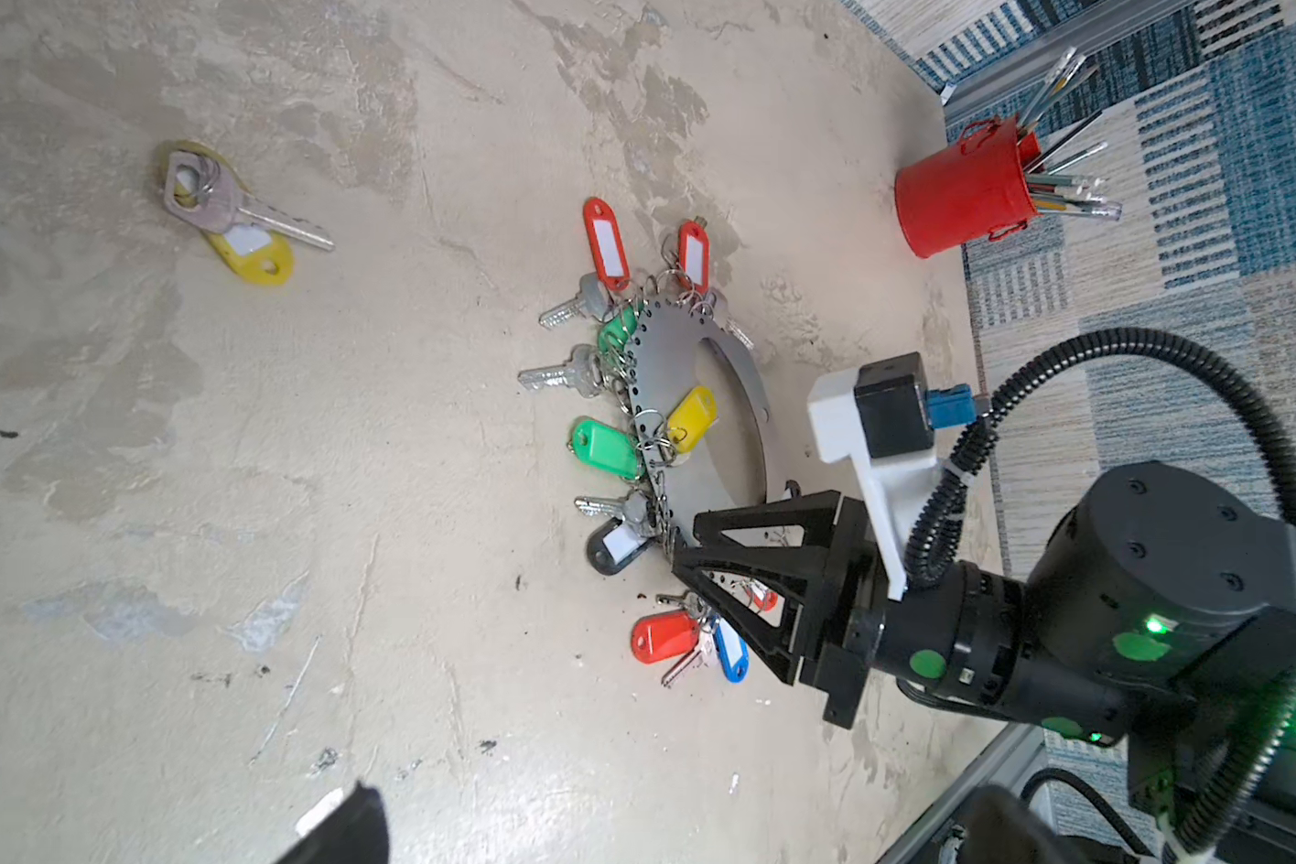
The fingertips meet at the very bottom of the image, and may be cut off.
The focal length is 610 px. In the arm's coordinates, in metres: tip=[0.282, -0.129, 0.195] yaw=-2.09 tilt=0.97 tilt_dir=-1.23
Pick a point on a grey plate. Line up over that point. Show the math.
Grey plate: at (672, 329)
Going straight down, the gripper lands at: (320, 694)
Offset right in the image: about 0.168 m
Offset up in the image: about 0.180 m
Image right, in the arm's axes = (cos(yaw), sin(yaw)) = (cos(-2.09), sin(-2.09)) = (-0.496, -0.868)
Image up, in the arm's axes = (-sin(yaw), cos(yaw)) = (0.868, -0.496)
Move = offset right * image right + offset up * image up = 0.168 * (-0.496, -0.868) + 0.180 * (0.868, -0.496) = (0.073, -0.235) m
Target = tip + move = (0.282, -0.129) + (0.073, -0.235) = (0.355, -0.364) m
Distance to move = sqrt(0.073^2 + (-0.235)^2) = 0.246 m
Lined up to begin with (within 0.02 m)? 0.246 >= 0.02, so no
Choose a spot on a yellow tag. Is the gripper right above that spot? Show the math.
Yellow tag: at (696, 413)
Going straight down, the gripper lands at: (320, 694)
Offset right in the image: about 0.179 m
Offset up in the image: about 0.131 m
Image right, in the arm's axes = (cos(yaw), sin(yaw)) = (cos(-2.09), sin(-2.09)) = (-0.496, -0.868)
Image up, in the arm's axes = (-sin(yaw), cos(yaw)) = (0.868, -0.496)
Move = offset right * image right + offset up * image up = 0.179 * (-0.496, -0.868) + 0.131 * (0.868, -0.496) = (0.025, -0.220) m
Target = tip + move = (0.282, -0.129) + (0.025, -0.220) = (0.307, -0.349) m
Distance to move = sqrt(0.025^2 + (-0.220)^2) = 0.221 m
Lined up (within 0.02 m)? 0.221 >= 0.02, so no
